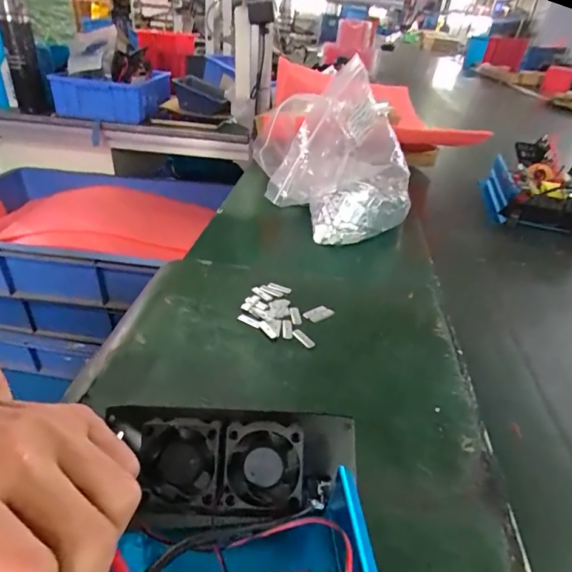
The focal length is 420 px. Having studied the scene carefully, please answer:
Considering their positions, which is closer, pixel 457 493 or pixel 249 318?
pixel 457 493

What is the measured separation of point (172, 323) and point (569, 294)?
0.527 meters

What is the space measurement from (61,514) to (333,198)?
44.6cm

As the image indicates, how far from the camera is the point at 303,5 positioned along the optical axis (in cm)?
238.6

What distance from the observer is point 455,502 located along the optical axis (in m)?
0.250

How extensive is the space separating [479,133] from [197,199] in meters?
0.658

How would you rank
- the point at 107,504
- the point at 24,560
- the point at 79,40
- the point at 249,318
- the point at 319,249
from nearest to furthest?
the point at 24,560 → the point at 107,504 → the point at 249,318 → the point at 319,249 → the point at 79,40

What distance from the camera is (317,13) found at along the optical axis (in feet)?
7.612

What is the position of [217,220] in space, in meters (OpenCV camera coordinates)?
(-0.095, -0.090, 0.583)

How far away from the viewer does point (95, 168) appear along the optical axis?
41.46 inches

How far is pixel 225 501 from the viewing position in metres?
0.213

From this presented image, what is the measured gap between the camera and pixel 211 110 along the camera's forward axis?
1.025 meters

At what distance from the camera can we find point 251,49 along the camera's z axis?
0.816m

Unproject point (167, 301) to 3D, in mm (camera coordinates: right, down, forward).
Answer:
(-113, 15, 403)

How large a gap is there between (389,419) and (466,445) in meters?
0.053

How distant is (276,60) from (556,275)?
76.4 cm

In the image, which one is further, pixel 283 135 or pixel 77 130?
pixel 77 130

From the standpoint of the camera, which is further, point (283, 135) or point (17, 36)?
point (17, 36)

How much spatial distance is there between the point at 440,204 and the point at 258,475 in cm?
77.5

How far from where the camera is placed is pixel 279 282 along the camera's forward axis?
44.5 cm

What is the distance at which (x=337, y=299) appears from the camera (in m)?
0.423

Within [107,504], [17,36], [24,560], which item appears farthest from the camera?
[17,36]

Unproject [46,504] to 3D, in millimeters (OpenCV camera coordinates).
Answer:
(-84, 77, 148)
